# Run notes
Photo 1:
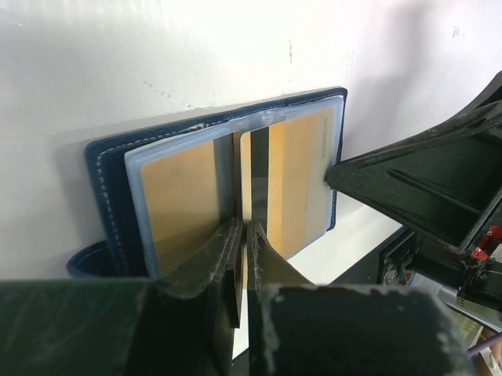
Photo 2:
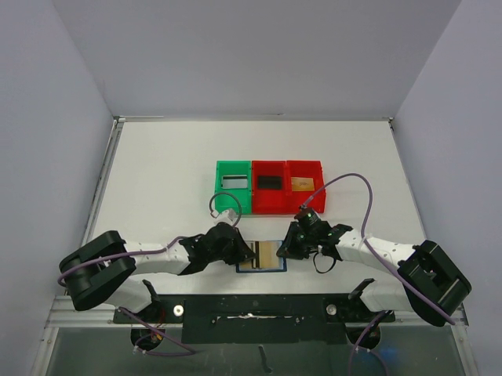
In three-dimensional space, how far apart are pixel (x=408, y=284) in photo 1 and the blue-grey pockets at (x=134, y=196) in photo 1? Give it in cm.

about 39.7 centimeters

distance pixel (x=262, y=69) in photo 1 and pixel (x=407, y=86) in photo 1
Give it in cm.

about 16.6 centimeters

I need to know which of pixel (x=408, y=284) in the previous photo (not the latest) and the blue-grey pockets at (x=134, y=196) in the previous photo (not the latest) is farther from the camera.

pixel (x=408, y=284) in the previous photo (not the latest)

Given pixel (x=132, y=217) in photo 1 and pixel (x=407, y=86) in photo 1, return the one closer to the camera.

pixel (x=132, y=217) in photo 1

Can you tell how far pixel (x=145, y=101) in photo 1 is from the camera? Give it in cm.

about 11.6 centimeters

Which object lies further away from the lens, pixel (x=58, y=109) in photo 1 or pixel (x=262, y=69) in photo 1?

pixel (x=262, y=69) in photo 1

